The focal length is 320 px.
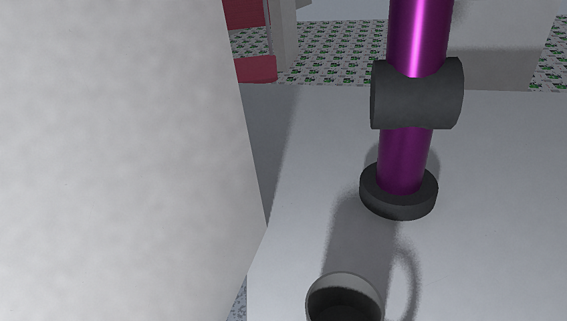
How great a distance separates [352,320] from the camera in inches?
15.97

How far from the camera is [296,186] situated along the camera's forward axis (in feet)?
2.022

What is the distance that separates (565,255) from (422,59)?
34.2 centimetres

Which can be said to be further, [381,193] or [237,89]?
[381,193]

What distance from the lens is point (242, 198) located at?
0.433 meters

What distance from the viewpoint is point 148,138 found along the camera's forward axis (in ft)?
0.823

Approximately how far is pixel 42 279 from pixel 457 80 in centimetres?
44.2

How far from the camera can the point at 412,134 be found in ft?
1.480

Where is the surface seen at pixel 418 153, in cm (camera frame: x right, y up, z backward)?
(19.6, 1.0, -47.2)

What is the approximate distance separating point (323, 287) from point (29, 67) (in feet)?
1.145

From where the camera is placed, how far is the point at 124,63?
0.221m

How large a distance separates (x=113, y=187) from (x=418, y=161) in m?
0.410

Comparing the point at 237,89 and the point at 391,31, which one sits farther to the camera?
the point at 391,31

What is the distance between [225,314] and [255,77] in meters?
1.719

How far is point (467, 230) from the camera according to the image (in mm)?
499

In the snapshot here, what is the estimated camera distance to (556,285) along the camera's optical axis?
419 millimetres

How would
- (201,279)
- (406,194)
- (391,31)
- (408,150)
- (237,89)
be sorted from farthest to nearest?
(406,194) > (408,150) > (391,31) > (237,89) > (201,279)

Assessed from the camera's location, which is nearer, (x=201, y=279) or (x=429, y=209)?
(x=201, y=279)

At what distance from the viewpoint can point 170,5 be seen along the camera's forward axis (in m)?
0.258

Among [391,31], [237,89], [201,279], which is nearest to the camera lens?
[201,279]

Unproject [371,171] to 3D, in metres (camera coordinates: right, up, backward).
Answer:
(0.156, -0.020, -0.576)

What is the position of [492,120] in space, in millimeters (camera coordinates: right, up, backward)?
(466, 90, -724)
